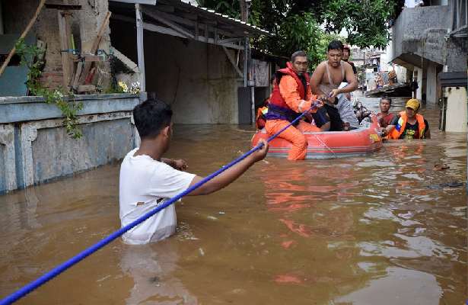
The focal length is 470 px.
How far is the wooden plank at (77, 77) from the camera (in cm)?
656.6
